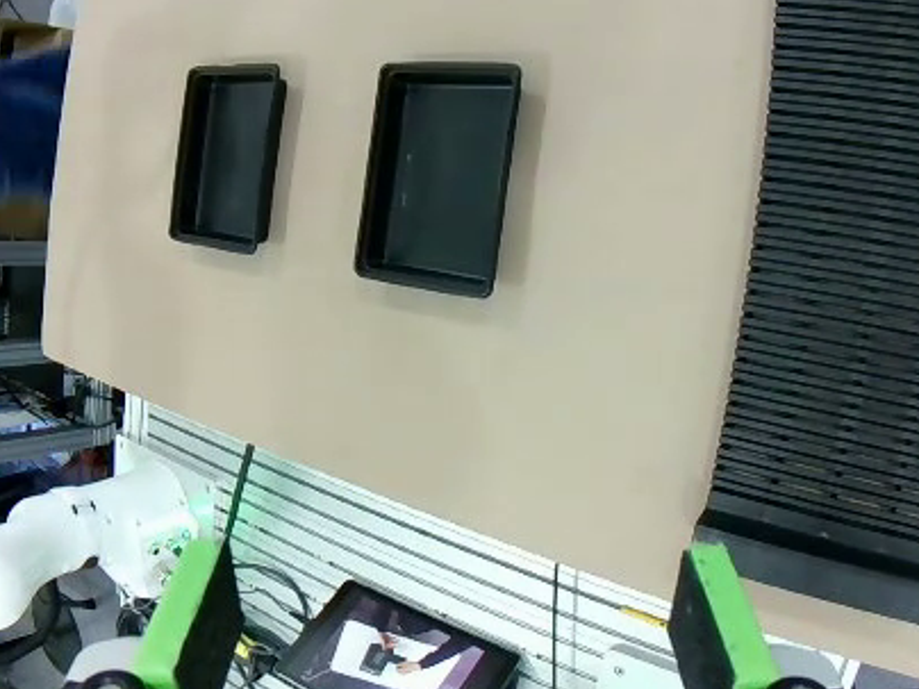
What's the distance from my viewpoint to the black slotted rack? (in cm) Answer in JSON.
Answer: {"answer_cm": 49.1}
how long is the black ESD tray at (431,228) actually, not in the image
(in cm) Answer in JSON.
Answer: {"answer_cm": 19.1}
